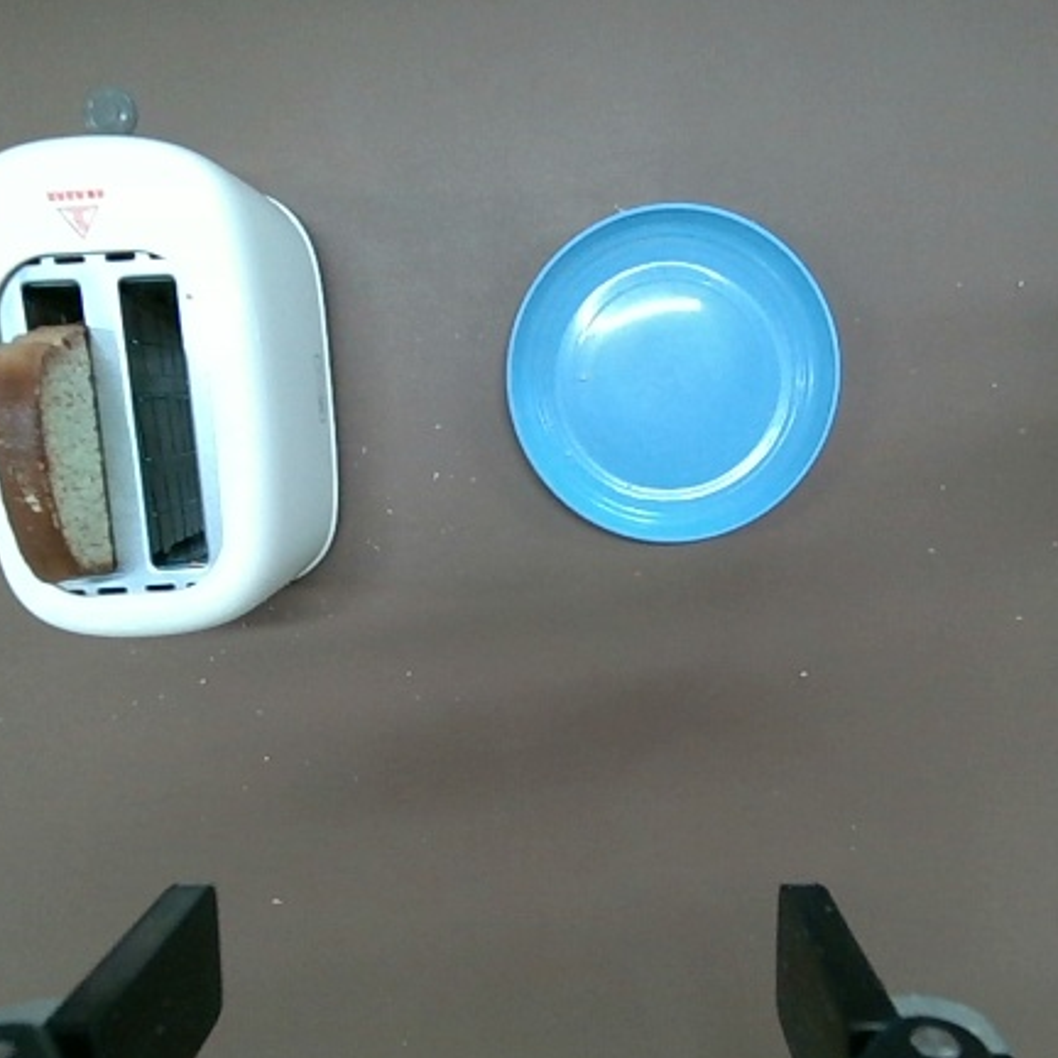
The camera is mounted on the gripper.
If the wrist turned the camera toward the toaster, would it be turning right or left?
left
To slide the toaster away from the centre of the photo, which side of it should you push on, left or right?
right
